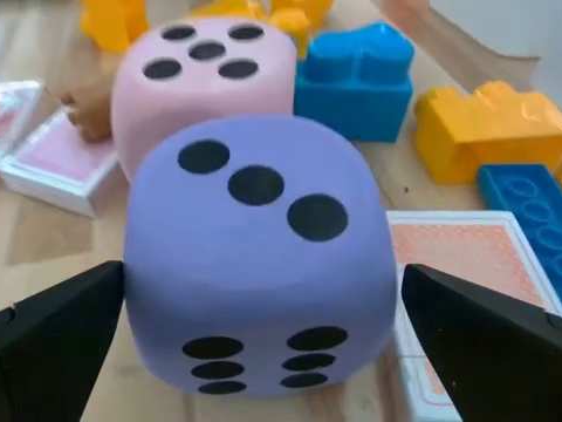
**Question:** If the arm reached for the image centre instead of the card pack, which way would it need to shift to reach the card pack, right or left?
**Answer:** Right

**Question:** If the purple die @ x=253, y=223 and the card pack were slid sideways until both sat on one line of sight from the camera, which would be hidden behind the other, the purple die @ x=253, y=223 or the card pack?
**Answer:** The card pack

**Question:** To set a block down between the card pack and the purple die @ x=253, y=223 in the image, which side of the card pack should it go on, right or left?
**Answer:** Left

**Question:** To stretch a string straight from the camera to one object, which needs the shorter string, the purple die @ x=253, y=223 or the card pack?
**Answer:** The purple die

